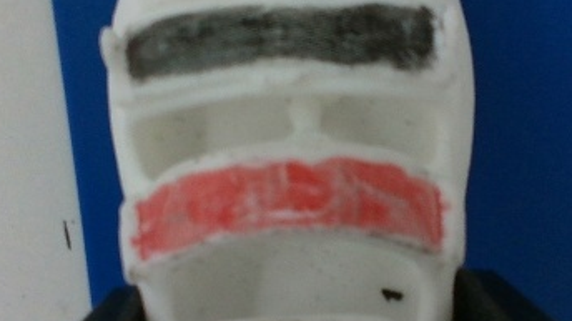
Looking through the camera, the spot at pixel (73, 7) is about 14.7 cm away.
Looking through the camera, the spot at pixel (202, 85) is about 10.0 cm away.
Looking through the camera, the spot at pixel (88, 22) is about 14.8 cm away.
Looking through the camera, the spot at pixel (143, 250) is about 10.2 cm away.
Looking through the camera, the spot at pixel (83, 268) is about 16.3 cm away.
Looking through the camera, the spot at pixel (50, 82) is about 15.1 cm away.
